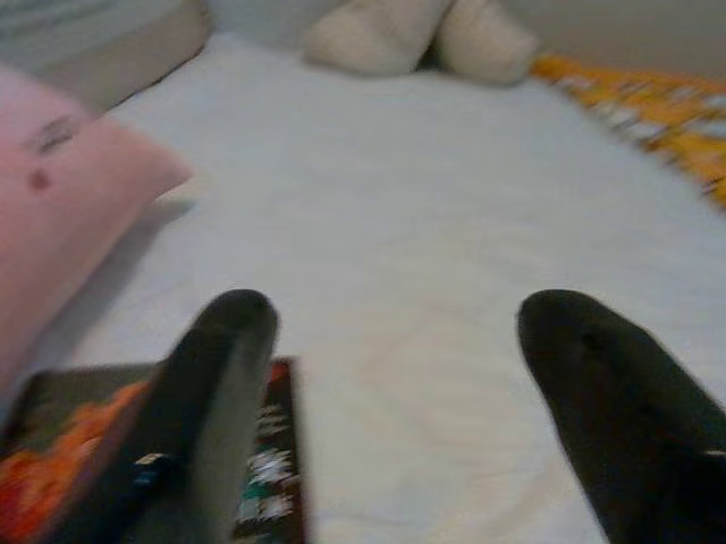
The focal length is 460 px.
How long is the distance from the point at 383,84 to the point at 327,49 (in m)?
0.12

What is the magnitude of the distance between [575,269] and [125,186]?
1.203ft

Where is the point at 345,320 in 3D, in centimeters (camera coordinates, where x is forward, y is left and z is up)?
(29.6, 1.2, -3.4)

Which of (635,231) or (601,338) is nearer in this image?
(601,338)

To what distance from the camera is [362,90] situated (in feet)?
2.55

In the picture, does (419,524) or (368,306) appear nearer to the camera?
(419,524)

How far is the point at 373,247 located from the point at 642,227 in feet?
1.01

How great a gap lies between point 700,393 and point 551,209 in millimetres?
462

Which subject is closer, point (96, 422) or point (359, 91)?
point (96, 422)

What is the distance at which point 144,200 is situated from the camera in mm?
354

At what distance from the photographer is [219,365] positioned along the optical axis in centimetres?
7.0

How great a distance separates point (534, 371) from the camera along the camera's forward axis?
96mm

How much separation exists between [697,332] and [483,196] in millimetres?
230

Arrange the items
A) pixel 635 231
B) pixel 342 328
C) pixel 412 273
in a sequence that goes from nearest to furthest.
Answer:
1. pixel 342 328
2. pixel 412 273
3. pixel 635 231

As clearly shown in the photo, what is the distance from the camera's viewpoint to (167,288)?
0.970ft

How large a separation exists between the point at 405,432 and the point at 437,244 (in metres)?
0.20

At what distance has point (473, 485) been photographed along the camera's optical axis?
21.3cm

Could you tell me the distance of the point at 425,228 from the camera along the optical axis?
42.0 centimetres

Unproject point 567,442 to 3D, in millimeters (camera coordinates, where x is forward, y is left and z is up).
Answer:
(82, -36, -31)

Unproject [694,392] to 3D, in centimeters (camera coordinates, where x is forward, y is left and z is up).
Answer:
(6.5, -4.7, -1.8)

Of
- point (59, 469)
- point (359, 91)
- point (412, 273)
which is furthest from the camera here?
point (359, 91)

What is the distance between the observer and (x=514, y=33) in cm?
89.4

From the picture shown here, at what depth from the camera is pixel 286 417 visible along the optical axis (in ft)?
0.74
